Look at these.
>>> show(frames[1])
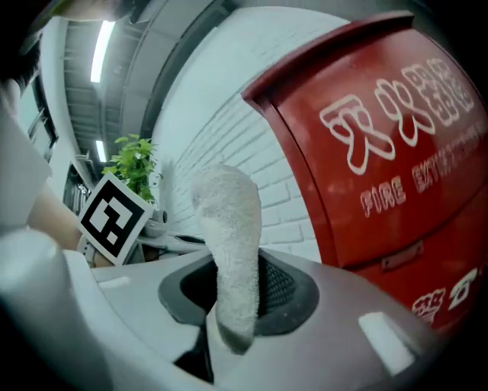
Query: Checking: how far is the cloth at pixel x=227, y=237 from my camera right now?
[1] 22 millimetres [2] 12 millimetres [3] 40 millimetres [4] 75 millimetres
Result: 4
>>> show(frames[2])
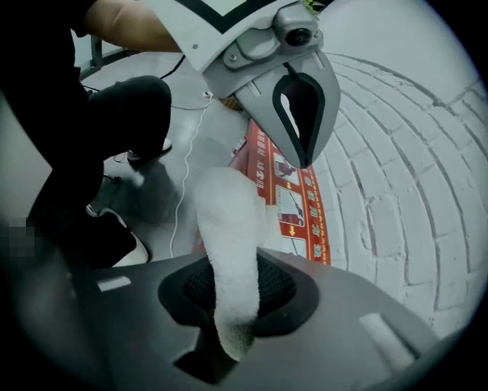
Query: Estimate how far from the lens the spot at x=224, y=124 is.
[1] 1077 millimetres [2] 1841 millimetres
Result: 1
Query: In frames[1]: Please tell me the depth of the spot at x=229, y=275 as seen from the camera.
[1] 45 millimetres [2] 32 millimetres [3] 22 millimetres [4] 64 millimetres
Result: 4
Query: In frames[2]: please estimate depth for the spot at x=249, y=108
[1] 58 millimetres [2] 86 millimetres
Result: 2
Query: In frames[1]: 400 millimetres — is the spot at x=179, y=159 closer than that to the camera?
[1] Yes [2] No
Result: 2
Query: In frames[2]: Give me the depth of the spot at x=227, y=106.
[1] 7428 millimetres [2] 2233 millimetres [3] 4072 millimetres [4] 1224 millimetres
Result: 4
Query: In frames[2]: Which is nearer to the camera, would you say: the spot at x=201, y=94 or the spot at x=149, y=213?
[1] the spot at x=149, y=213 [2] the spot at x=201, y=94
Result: 1
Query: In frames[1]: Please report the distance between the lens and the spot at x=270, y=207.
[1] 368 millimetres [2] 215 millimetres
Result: 1
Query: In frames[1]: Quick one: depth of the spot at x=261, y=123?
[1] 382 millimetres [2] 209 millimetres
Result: 1
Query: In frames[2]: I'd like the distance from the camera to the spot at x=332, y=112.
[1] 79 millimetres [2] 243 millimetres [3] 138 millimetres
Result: 1
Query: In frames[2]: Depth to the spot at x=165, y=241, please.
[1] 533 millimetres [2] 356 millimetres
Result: 1
